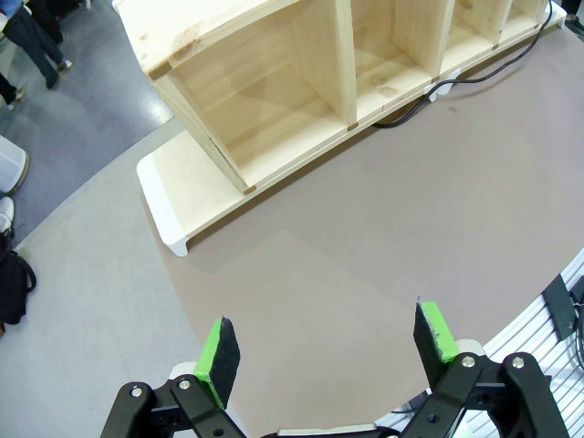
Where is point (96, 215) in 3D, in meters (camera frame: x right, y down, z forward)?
(-0.896, -0.037, 1.334)

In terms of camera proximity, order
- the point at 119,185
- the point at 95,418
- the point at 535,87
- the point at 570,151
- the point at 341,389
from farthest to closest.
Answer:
1. the point at 119,185
2. the point at 95,418
3. the point at 535,87
4. the point at 570,151
5. the point at 341,389

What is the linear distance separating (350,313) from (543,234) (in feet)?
1.189

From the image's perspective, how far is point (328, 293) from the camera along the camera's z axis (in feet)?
1.628

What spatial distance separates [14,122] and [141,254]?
7.079 feet

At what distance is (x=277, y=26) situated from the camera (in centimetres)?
46.8

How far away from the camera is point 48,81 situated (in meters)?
1.886

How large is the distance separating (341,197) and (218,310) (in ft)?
0.900

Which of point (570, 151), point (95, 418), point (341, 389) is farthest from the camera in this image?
point (95, 418)

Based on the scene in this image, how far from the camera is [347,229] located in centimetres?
52.1

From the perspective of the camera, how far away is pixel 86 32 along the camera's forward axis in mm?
2147

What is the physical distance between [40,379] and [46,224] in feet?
2.612

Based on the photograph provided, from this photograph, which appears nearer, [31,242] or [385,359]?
[385,359]

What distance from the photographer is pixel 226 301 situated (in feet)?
1.711

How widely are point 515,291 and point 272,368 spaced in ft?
1.328

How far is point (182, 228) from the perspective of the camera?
51.2 centimetres

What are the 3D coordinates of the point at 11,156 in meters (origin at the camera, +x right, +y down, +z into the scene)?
(-1.861, -0.448, 1.589)

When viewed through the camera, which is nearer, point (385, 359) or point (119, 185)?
point (385, 359)

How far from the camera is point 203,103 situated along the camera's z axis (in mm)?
537

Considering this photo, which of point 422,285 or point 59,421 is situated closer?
point 422,285

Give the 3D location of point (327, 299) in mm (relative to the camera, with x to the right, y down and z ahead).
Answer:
(54, 116, 494)

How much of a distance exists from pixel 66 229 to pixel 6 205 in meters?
0.927

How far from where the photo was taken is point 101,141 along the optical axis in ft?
5.396
